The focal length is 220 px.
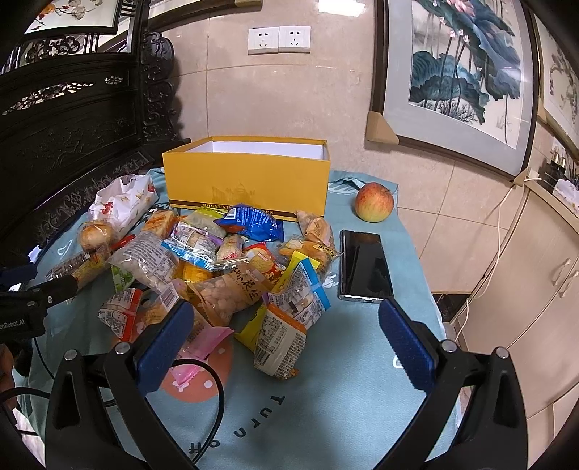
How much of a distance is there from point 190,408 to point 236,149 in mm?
579

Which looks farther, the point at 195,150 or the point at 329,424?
the point at 195,150

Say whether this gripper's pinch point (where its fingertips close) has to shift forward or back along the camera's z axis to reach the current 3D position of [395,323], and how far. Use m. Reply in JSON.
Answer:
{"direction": "back", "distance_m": 0.042}

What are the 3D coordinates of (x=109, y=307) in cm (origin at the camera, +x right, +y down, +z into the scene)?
(-21.2, 8.4, 19.1)

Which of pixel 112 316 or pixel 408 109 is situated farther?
pixel 408 109

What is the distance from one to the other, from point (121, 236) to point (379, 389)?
1.517ft

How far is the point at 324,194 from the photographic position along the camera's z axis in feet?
1.204

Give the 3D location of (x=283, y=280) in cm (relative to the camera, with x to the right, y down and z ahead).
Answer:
(-0.4, 5.0, 24.9)

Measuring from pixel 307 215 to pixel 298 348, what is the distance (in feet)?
0.743

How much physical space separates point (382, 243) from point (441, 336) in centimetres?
19.7

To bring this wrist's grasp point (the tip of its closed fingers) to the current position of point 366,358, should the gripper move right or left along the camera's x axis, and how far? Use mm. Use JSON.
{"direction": "right", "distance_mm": 82}

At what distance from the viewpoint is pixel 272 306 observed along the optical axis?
0.198m

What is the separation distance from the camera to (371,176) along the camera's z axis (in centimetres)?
57.0

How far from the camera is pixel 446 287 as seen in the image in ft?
2.777

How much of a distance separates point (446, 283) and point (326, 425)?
0.991m

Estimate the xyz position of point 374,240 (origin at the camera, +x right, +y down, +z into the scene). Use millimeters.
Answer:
(150, 7, 361)

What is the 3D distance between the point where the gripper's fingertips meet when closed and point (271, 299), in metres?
0.084

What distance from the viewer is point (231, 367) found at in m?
0.190

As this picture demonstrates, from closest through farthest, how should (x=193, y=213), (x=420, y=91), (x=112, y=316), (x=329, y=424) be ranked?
1. (x=329, y=424)
2. (x=112, y=316)
3. (x=193, y=213)
4. (x=420, y=91)

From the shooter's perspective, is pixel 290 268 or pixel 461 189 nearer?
pixel 290 268

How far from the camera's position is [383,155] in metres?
0.582

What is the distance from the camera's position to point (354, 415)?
0.482ft

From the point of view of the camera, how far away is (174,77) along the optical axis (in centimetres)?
49.9

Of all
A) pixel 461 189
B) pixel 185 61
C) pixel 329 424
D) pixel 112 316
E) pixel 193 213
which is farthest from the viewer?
pixel 461 189

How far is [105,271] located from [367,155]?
68.9 cm

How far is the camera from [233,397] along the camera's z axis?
163mm

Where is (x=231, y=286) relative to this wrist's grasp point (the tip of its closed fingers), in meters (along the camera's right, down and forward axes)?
(-0.063, 0.019, 0.105)
